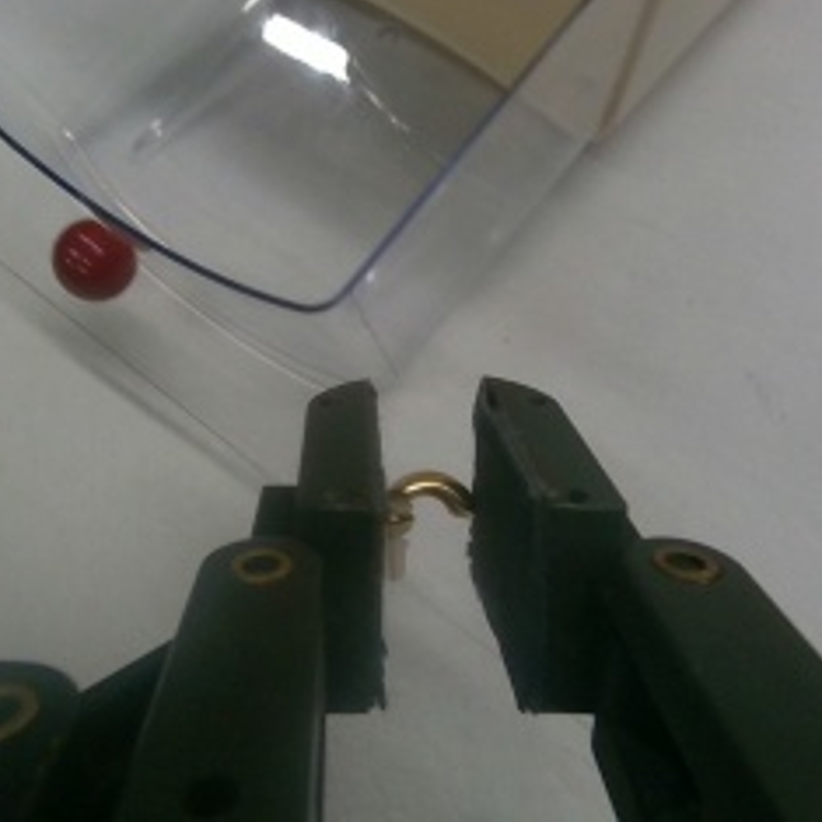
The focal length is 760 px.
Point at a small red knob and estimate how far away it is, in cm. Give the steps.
Pixel: (96, 253)
Opposite edges: (54, 260), (134, 260)
Apparent span = 134 - 54 = 80 px
Real span ≈ 1.6 cm
Depth = focal length × real span / apparent span = 760 × 1.6 / 80 = 15.2 cm
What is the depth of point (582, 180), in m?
0.199
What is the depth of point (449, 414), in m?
0.174
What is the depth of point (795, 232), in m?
0.190
